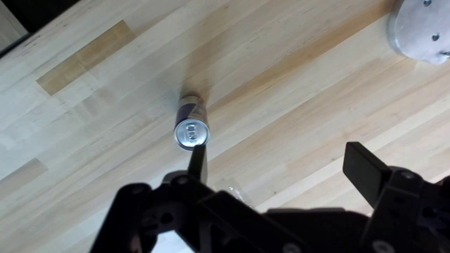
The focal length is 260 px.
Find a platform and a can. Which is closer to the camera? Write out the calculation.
Platform: at (422, 29), depth ≈ 47.5 cm
Can: at (193, 121), depth ≈ 36.3 cm
Depths: 36.3 < 47.5
Answer: can
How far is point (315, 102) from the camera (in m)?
0.52
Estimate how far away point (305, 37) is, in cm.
47.3
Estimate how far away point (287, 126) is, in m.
0.54
